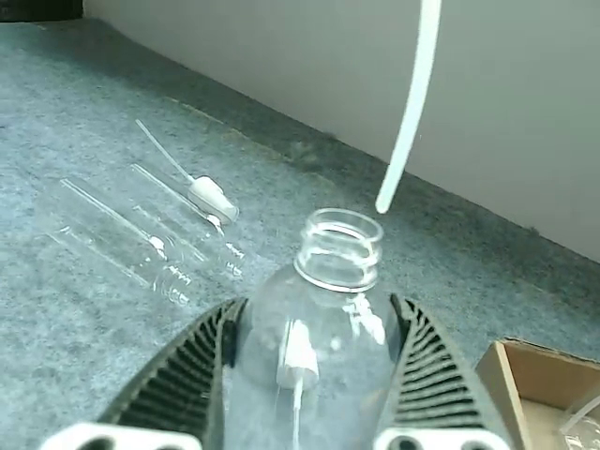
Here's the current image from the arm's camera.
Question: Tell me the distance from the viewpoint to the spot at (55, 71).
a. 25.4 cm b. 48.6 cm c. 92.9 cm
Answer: b. 48.6 cm

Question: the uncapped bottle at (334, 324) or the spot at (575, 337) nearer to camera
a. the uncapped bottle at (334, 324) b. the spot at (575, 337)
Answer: a. the uncapped bottle at (334, 324)

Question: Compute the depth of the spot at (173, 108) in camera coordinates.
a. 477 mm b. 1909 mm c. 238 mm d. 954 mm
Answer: a. 477 mm

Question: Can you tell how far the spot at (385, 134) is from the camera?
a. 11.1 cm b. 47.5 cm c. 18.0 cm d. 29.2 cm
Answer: b. 47.5 cm

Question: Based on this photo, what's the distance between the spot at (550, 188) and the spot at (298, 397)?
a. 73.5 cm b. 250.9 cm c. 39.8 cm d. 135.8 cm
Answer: c. 39.8 cm

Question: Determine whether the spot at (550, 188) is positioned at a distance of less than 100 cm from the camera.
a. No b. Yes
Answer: b. Yes

